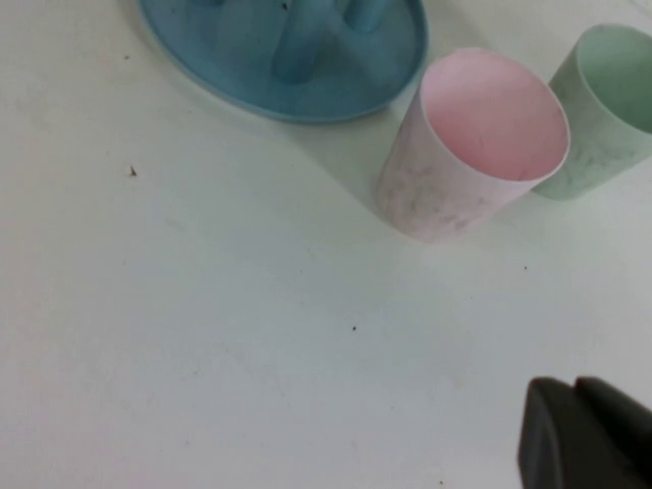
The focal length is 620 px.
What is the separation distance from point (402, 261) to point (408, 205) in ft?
0.12

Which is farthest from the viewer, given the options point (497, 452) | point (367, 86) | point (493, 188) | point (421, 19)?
point (421, 19)

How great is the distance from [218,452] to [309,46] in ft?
0.73

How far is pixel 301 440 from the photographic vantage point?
0.29 m

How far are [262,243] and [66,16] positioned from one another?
0.17 m

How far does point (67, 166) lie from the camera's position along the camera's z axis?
31.1cm

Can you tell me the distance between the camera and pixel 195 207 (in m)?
0.32

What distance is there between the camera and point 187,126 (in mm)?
341

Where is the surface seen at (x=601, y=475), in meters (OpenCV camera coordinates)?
(0.036, 0.029, 0.082)

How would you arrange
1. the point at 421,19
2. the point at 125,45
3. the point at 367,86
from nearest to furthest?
the point at 125,45
the point at 367,86
the point at 421,19

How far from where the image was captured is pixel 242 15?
383 millimetres

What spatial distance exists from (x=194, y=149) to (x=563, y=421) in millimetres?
276

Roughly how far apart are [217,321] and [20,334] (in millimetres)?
85

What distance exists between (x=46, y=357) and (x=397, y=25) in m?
0.30

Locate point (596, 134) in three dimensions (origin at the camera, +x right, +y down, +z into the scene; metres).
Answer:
(0.143, -0.065, 0.328)

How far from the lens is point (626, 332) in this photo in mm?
368

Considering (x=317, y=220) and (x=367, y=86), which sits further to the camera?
(x=367, y=86)

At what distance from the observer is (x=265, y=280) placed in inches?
12.45

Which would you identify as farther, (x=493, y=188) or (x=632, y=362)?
(x=632, y=362)

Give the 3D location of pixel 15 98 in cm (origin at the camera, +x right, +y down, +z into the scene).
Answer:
(-15.7, -8.1, 31.8)

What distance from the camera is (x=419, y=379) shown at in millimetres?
318

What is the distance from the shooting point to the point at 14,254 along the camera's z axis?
286mm

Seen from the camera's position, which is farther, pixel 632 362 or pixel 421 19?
pixel 421 19
